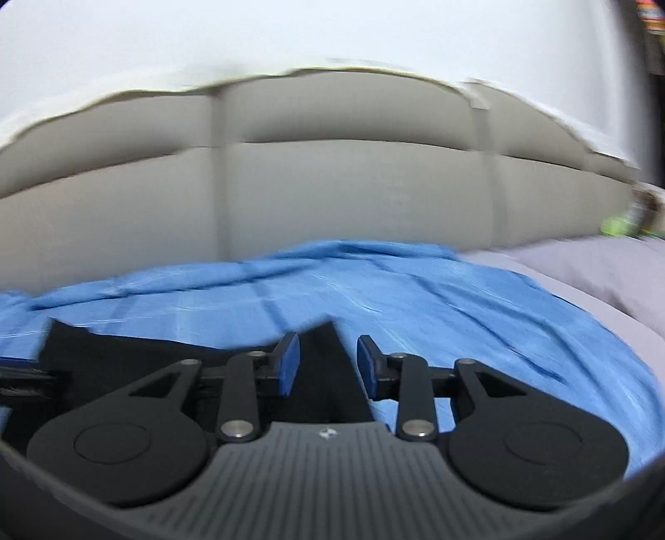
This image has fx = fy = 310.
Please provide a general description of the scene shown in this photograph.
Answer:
A dark gripper with two blue-tipped fingers occupies the foreground, facing a surface covered with rumpled blue fabric and a piece of black cloth. Behind the fabric stands a padded grey-beige backrest against a white wall. Pale lilac fabric and a few blurred items are visible on the right.
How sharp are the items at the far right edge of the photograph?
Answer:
They are noticeably blurred, which makes their details difficult to discern.
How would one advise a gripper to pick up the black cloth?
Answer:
It should pinch a raised fold of the cloth between its fingers and lift gently, taking care not to catch the blue fabric beneath.
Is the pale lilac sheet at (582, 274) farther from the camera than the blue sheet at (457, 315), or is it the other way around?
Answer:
The pale lilac sheet.
